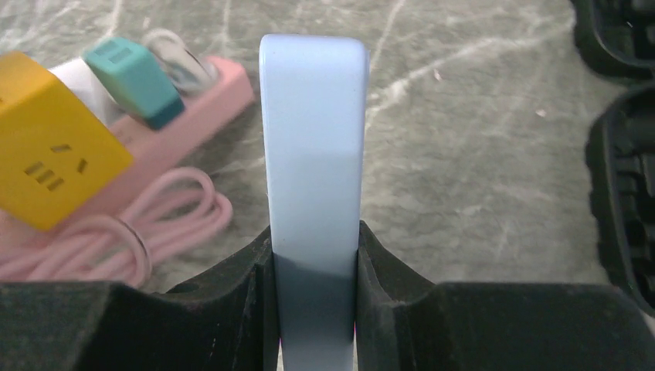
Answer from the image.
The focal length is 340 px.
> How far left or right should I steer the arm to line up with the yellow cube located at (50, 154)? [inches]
From here, 5.3 inches left.
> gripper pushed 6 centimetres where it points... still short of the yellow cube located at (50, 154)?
no
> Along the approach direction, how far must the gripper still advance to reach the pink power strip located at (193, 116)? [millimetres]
Around 96 millimetres to go.
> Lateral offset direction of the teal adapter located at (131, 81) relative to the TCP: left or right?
The answer is left.
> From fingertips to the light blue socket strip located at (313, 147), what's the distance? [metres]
I'd put it at 0.064 metres.
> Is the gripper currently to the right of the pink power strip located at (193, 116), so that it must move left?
yes
